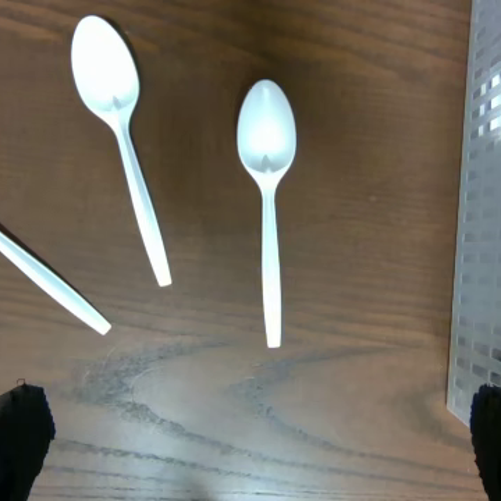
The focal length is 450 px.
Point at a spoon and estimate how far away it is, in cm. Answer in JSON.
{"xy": [266, 127], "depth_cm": 28.7}
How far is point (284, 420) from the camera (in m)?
0.298
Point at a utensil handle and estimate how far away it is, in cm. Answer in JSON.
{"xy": [59, 290], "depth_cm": 28.2}
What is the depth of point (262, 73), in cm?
29.8
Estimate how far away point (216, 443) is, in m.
0.293
